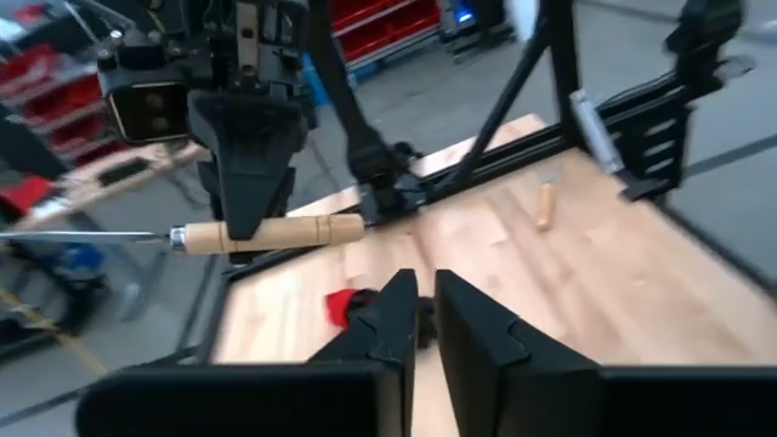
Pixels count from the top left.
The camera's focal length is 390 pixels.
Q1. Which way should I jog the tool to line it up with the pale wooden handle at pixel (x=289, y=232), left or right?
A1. Left

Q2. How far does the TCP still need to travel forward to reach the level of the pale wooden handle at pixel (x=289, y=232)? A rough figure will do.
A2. About 4 in

